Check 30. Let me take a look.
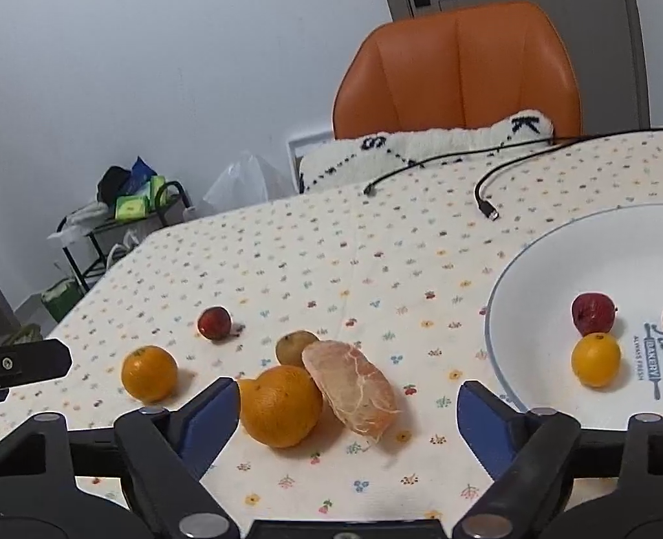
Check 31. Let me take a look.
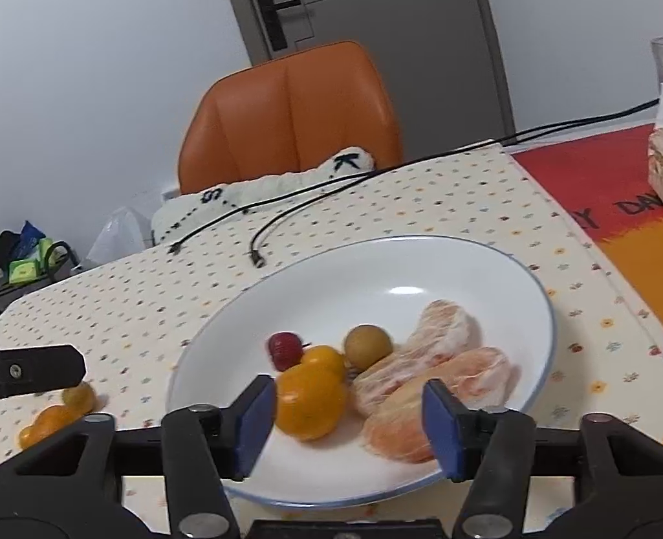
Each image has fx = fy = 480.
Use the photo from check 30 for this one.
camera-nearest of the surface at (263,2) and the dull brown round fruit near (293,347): The dull brown round fruit near (293,347)
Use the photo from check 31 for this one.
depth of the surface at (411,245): 13 in
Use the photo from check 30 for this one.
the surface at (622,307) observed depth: 10 in
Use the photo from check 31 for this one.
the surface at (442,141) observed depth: 70 in
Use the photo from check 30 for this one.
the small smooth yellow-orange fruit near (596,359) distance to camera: 8 in
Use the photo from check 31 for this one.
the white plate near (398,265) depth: 13 in
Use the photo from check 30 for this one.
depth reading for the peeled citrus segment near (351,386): 9 in
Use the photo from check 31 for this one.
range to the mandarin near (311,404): 9 in
